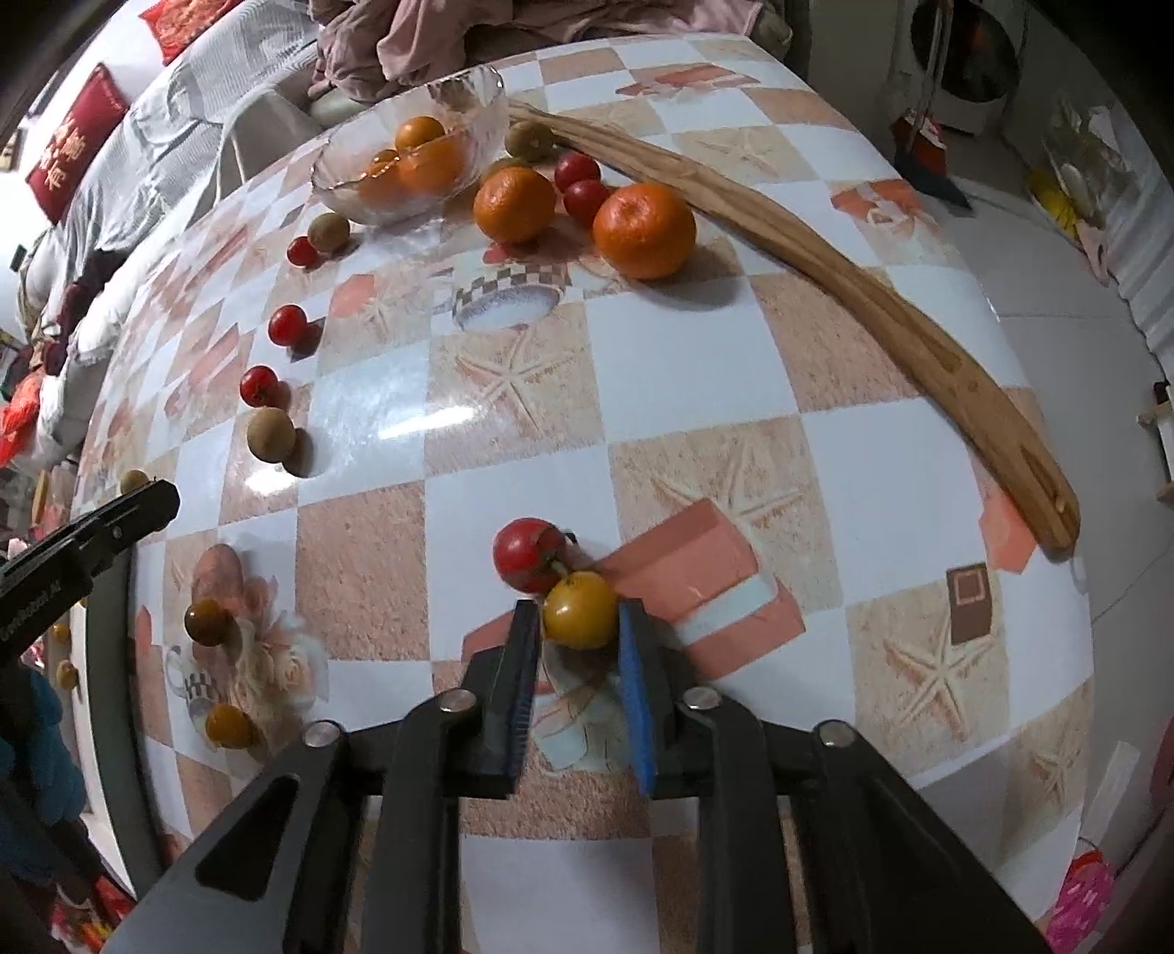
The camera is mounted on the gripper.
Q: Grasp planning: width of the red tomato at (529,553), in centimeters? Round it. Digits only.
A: 2
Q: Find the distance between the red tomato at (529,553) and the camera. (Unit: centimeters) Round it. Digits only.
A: 12
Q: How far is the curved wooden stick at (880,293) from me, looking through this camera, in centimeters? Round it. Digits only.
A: 13
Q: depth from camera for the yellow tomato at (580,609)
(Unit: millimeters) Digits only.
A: 116
